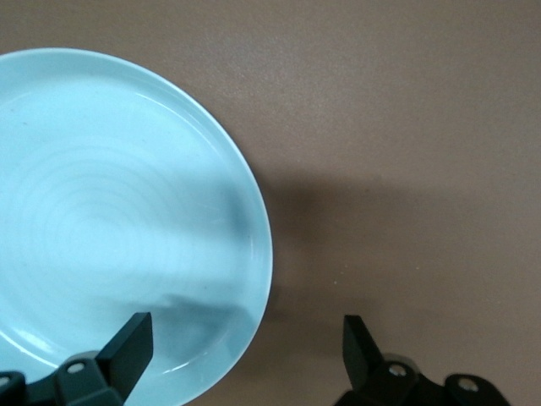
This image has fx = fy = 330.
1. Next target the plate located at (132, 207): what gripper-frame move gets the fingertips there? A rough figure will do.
left by 6 cm, up by 6 cm and forward by 1 cm
